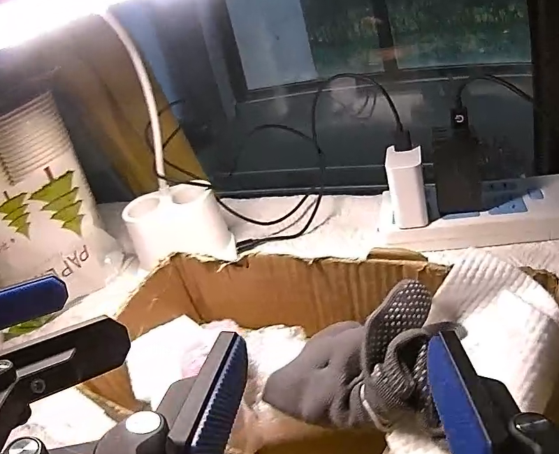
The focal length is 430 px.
In this image, the depth of pixel (71, 288) is roughly 40 cm.
The direct distance between the grey dotted glove seen at (371, 364) and pixel (175, 122) works out to 39 cm.
In this photo, of the white towel seen at (510, 328) and the cardboard box seen at (314, 276), the more distant one is the cardboard box.
Looking through the camera, pixel (232, 163) is about 56 cm away.
The grey dotted glove seen at (371, 364) appears at a camera distance of 19 cm.
Pixel (165, 98) lies at roughly 47 cm from the camera.
